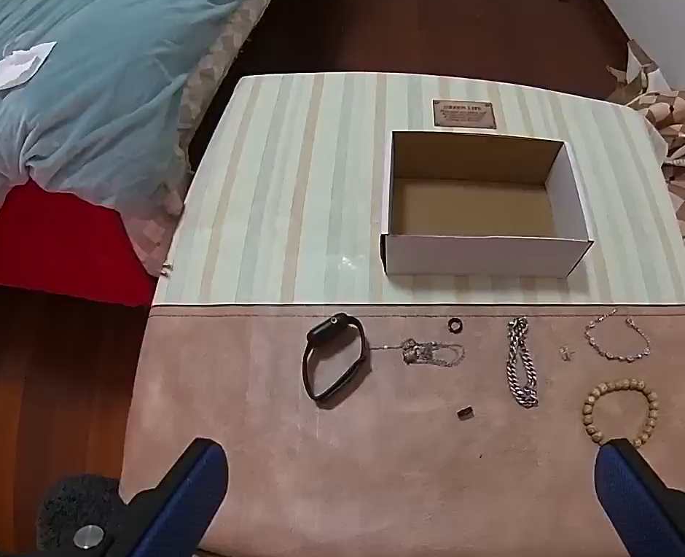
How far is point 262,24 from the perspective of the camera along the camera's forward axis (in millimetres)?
1418

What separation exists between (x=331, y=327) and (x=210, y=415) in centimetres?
13.6

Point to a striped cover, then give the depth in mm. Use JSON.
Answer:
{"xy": [288, 211], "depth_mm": 464}

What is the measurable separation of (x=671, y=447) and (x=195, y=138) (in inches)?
29.97

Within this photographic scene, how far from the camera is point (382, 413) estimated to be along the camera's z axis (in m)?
0.361

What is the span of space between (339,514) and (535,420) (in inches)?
7.24

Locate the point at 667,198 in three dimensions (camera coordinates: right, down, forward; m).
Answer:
(0.385, -0.106, 0.431)

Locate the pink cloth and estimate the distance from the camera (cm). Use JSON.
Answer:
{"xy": [405, 493], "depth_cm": 32.8}

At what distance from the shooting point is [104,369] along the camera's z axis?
2.918ft

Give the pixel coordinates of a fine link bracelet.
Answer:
(619, 336)

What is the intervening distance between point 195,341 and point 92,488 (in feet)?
0.588

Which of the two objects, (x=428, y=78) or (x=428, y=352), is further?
(x=428, y=78)

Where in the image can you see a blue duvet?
(62,56)

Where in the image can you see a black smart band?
(334, 356)

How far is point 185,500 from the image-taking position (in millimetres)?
86

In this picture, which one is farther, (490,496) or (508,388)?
(508,388)

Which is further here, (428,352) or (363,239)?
(363,239)

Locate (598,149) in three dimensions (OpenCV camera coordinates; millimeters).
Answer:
(308, -167, 470)

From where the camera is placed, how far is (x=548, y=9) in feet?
4.513

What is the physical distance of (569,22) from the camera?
52.60 inches

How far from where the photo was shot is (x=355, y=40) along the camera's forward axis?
1315 millimetres

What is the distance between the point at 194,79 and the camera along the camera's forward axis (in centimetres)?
60.2

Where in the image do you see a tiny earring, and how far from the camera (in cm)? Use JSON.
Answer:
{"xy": [565, 353], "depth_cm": 36.4}
